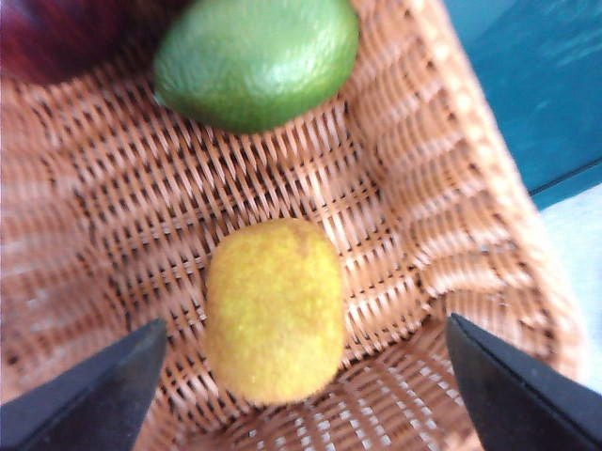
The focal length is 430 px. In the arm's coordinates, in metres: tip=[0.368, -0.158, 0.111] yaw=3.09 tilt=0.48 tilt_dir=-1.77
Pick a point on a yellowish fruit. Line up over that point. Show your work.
Yellowish fruit: at (275, 308)
Where the gripper would land: (305, 319)
Offset right in the picture ≈ -0.011 m
Offset up in the picture ≈ 0.004 m
Picture right, in the arm's axes = (cos(yaw), sin(yaw)) = (cos(3.09), sin(3.09)) = (-0.999, 0.052)
Picture up, in the arm's axes = (-sin(yaw), cos(yaw)) = (-0.052, -0.999)
Move = offset right × picture right + offset up × picture up = -0.011 × (-0.999, 0.052) + 0.004 × (-0.052, -0.999) = (0.011, -0.005) m
Target = tip + move = (0.368, -0.158) + (0.011, -0.005) = (0.379, -0.163) m
Distance to move = √(0.011² + (-0.005)²) = 0.012 m
Lined up already (within 0.02 m)? 0.012 < 0.02, so yes
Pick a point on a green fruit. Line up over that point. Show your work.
Green fruit: at (256, 61)
Where the gripper would land: (305, 319)
Offset right in the picture ≈ -0.018 m
Offset up in the picture ≈ 0.091 m
Picture right, in the arm's axes = (cos(yaw), sin(yaw)) = (cos(3.09), sin(3.09)) = (-0.999, 0.052)
Picture up, in the arm's axes = (-sin(yaw), cos(yaw)) = (-0.052, -0.999)
Move = offset right × picture right + offset up × picture up = -0.018 × (-0.999, 0.052) + 0.091 × (-0.052, -0.999) = (0.013, -0.092) m
Target = tip + move = (0.368, -0.158) + (0.013, -0.092) = (0.381, -0.250) m
Distance to move = √(0.013² + (-0.092)²) = 0.093 m
Lined up already (within 0.02 m)? 0.093 ≥ 0.02, so no
